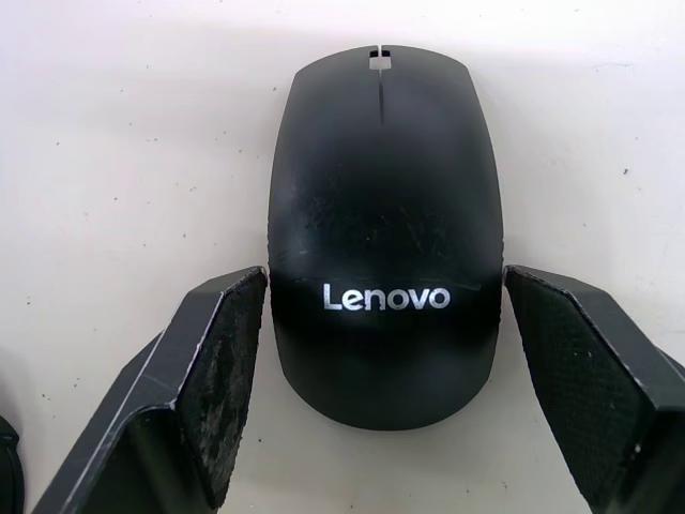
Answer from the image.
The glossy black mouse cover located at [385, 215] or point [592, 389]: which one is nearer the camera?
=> Point [592, 389] is the nearer one.
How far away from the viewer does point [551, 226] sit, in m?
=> Close to 0.110m.
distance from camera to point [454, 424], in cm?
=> It's 9.4cm away.
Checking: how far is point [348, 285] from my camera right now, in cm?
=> Roughly 8.9cm.
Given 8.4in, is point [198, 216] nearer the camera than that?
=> yep
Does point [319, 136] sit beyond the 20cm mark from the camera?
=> nope
